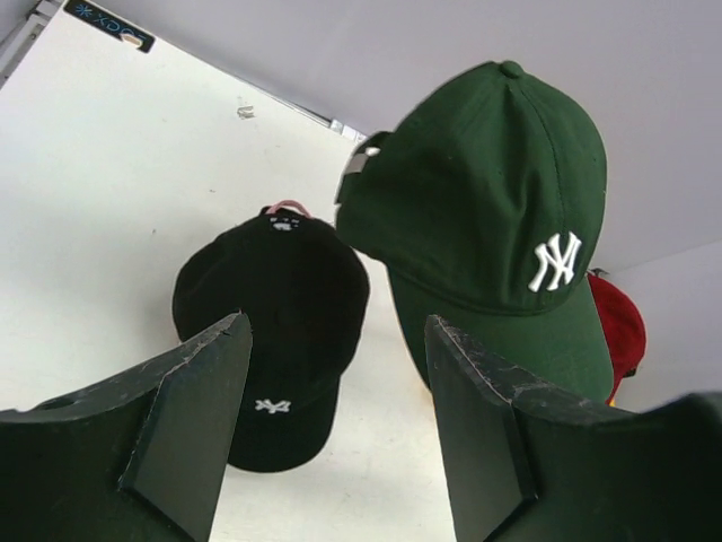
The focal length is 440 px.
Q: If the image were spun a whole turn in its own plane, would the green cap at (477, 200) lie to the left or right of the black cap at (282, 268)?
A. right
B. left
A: A.
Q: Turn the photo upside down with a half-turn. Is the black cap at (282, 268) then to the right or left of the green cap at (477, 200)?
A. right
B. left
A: A.
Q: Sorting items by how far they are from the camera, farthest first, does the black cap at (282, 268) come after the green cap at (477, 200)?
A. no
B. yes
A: A.
